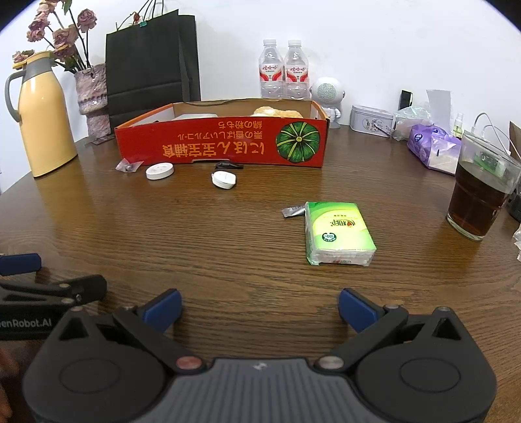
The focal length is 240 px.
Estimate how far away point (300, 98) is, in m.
0.527
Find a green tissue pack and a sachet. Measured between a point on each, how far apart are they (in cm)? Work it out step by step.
Green tissue pack: at (337, 233), depth ~ 18.1 cm
Sachet: at (293, 211), depth ~ 23.4 cm
Gap in the image plane ~ 3.4 cm
Depth gap = 23.4 - 18.1 = 5.3 cm
Distance = sqrt(gap in the image plane**2 + depth gap**2) = sqrt(3.4**2 + 5.3**2) = 6.3 cm
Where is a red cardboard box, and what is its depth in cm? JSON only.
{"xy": [221, 143], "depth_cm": 31.6}
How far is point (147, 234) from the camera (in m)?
0.212
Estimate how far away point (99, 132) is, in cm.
57.1
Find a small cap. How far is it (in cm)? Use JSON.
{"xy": [224, 180], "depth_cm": 27.2}
